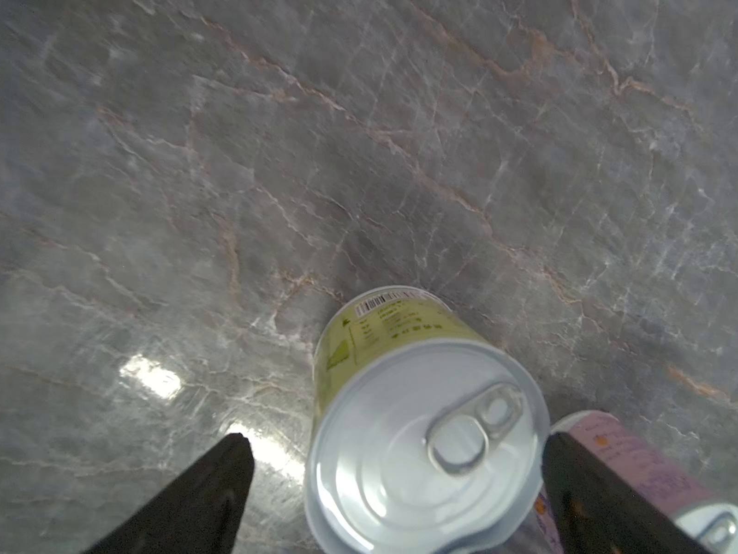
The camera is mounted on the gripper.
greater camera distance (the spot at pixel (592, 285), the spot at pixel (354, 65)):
spot at pixel (592, 285)
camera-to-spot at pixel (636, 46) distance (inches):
5.4
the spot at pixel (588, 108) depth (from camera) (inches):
5.5
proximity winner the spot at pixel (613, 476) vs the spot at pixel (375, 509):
spot at pixel (613, 476)
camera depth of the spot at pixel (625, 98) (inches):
5.6
